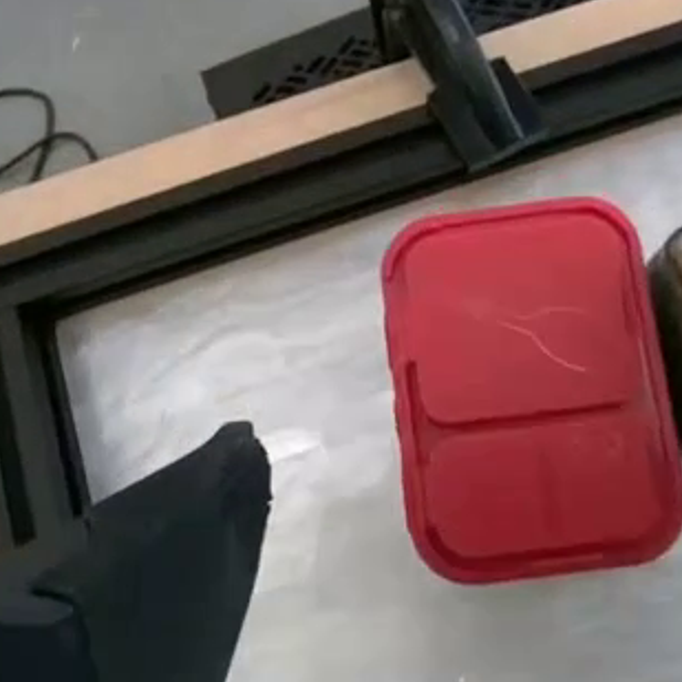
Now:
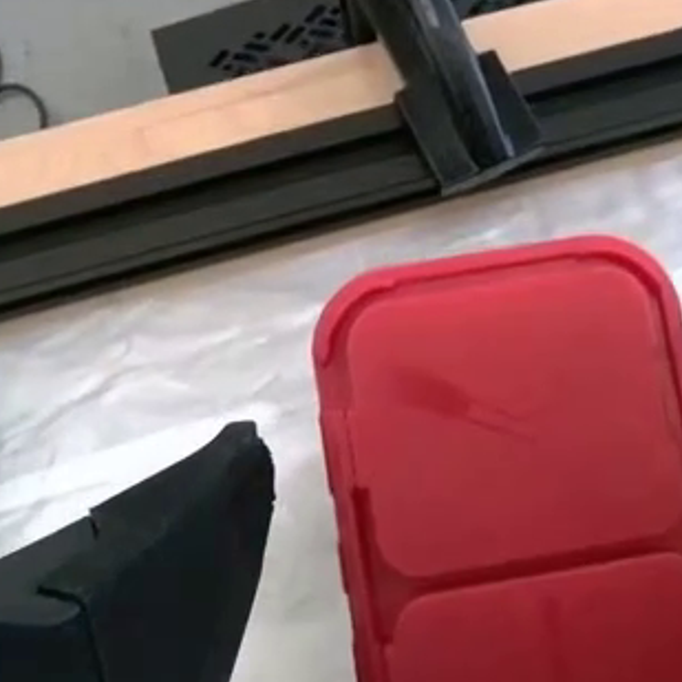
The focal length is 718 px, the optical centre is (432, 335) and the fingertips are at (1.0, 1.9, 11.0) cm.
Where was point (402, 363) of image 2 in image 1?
[444, 277]
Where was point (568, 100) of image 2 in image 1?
[568, 92]
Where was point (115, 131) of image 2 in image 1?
[197, 144]
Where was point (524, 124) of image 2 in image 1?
[531, 113]
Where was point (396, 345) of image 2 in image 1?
[440, 266]
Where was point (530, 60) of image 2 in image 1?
[534, 63]
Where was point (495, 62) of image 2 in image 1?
[505, 66]
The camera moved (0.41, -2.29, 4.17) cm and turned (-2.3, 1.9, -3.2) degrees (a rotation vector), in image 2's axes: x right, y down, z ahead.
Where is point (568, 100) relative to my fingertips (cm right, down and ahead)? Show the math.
Same point in image 1: (568, 92)
Lens distortion: small
Without the rotation = (568, 92) rotated by (2.3, -1.9, 3.2) degrees = (559, 68)
Shift in y = 68 - 100 = -32 px
Pixels from centre = 68 - 335 = -267 px
Depth = (focal length * move down - pixels from centre * move ahead) / shift = (718 * (-2.29) - (-267) * 4.17) / (-32) = (-1644.22 - (-1113.39)) / (-32) = -530.83 / (-32) = 16.6 cm
Right of the camera = (x - centre x) * depth / focal length = (568 - 432) * 16.6 / 718 = 3.1 cm
Down from the camera = (y - centre y) * depth / focal length = (100 - 335) * 16.6 / 718 = -5.4 cm
Offset = (right, down, depth) - fingertips = (3.1, -5.4, 16.6) - (1.0, 1.9, 11.0) = (2.1, -7.3, 5.6) cm
Between the fingers? no
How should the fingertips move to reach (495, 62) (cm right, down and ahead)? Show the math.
Same point in image 1: (505, 66)
Lens distortion: small
Without the rotation = (505, 66) rotated by (2.3, -1.9, 3.2) degrees = (498, 37)
Shift in y = 37 - 62 = -25 px
Pixels from centre = 37 - 335 = -298 px
Depth = (focal length * move down - pixels from centre * move ahead) / shift = (718 * (-2.29) - (-298) * 4.17) / (-25) = (-1644.22 - (-1242.66)) / (-25) = -401.56 / (-25) = 16.1 cm
Right of the camera = (x - centre x) * depth / focal length = (495 - 432) * 16.1 / 718 = 1.4 cm
Down from the camera = (y - centre y) * depth / focal length = (62 - 335) * 16.1 / 718 = -6.1 cm
Offset = (right, down, depth) - fingertips = (1.4, -6.1, 16.1) - (1.0, 1.9, 11.0) = (0.4, -8.0, 5.1) cm
Between the fingers? no
